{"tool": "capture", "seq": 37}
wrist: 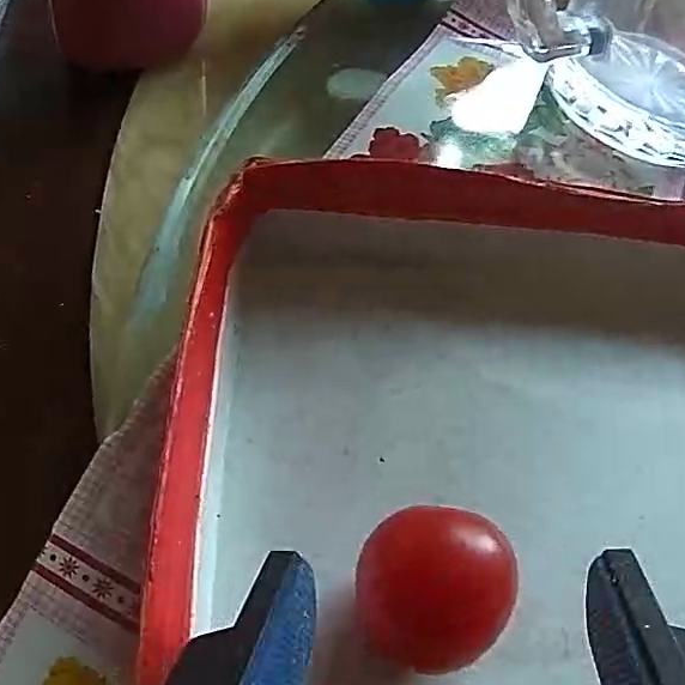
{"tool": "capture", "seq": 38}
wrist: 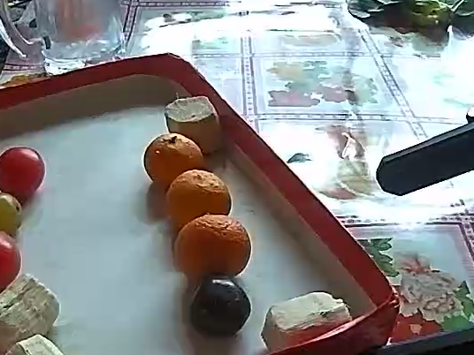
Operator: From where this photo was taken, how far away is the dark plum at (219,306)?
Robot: 239 millimetres
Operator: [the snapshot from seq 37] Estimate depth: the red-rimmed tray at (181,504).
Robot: 134 millimetres
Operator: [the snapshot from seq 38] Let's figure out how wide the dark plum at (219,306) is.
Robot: 28 millimetres
